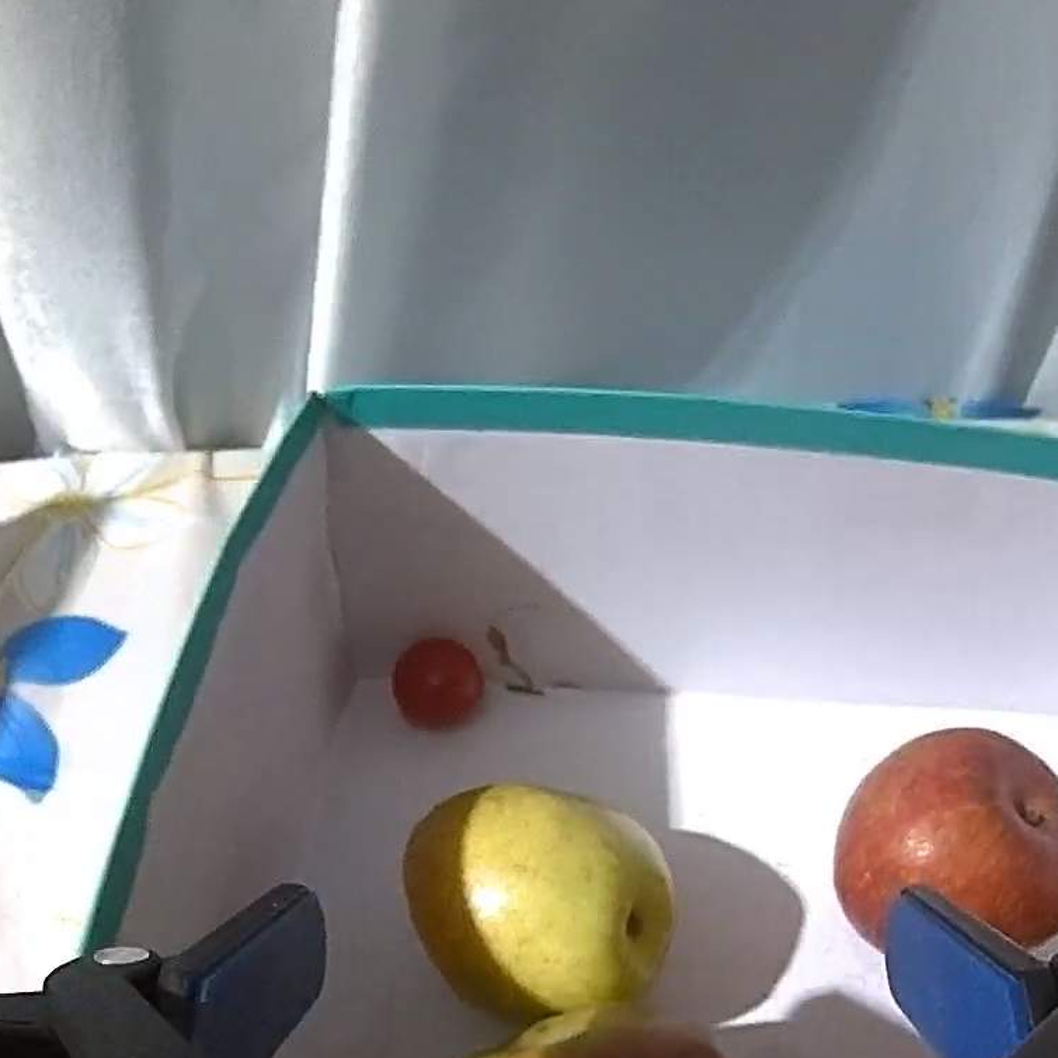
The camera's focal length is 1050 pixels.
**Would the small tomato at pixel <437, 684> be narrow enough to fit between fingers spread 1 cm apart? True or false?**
false

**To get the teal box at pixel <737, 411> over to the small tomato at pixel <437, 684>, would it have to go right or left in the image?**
left

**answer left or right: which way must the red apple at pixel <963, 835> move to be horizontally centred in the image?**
left

